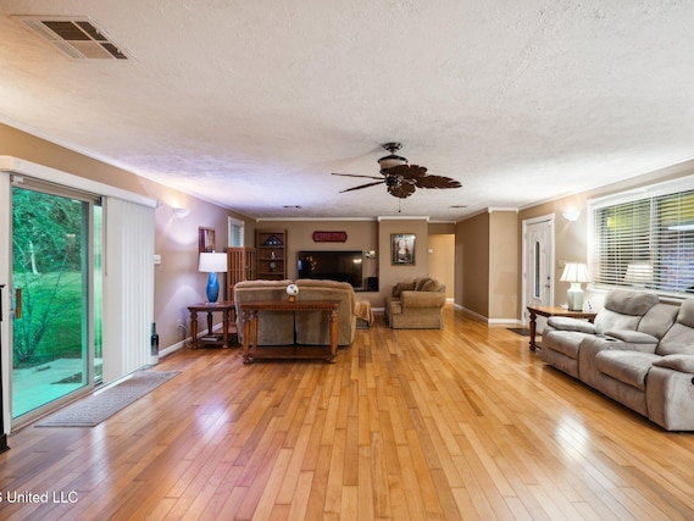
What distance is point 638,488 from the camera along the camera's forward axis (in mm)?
2000

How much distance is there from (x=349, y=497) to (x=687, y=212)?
14.7ft

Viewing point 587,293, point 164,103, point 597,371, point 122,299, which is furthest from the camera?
point 587,293

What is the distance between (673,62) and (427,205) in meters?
5.19

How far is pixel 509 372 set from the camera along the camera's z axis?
13.6ft

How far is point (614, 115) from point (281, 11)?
2570 mm

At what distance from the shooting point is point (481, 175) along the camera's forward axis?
4506 mm

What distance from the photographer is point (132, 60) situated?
6.45 ft

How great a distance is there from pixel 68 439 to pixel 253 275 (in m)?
6.31

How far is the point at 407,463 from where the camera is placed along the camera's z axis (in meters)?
2.30

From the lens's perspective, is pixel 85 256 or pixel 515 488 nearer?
pixel 515 488

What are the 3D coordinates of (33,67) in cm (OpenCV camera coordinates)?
(-181, -112, 209)

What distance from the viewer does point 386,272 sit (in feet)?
29.7

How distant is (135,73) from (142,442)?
2.55 m

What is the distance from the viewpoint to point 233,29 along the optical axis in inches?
66.6

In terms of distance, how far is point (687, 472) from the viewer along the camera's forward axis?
2.14m

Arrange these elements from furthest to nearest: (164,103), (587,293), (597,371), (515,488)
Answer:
(587,293), (597,371), (164,103), (515,488)

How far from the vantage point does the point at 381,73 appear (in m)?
2.06

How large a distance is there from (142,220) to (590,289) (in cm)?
629

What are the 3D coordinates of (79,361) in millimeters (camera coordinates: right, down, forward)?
(-2782, 1058, 3749)

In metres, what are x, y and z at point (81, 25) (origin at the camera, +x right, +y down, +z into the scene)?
(-1.24, -1.10, 1.68)

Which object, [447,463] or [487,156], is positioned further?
[487,156]

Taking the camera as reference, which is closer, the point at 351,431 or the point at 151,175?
the point at 351,431
